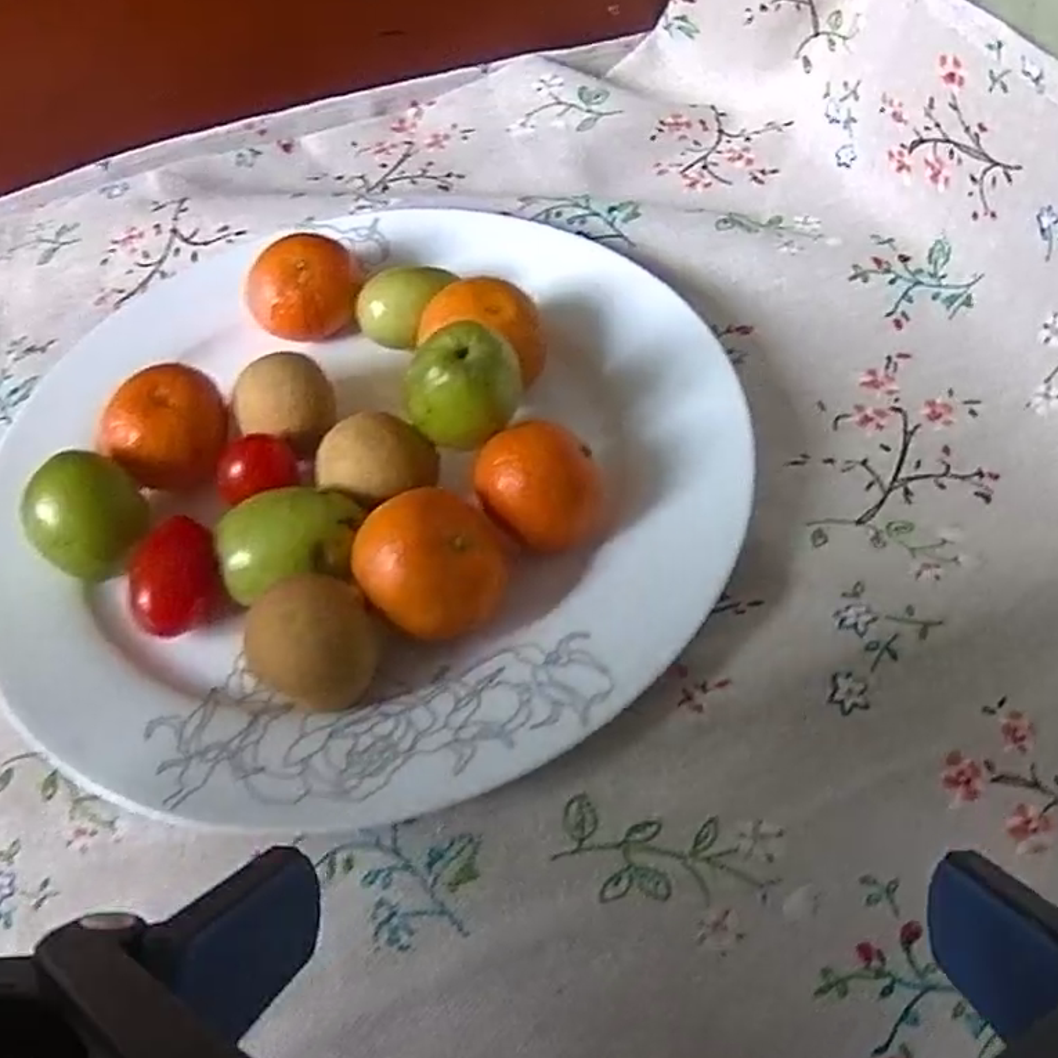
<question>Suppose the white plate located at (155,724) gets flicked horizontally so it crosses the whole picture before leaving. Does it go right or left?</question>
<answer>right</answer>
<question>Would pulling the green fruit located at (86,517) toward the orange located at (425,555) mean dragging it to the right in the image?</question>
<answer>yes</answer>
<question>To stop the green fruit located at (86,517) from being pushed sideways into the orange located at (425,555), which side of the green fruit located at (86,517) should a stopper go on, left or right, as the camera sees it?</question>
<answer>right</answer>
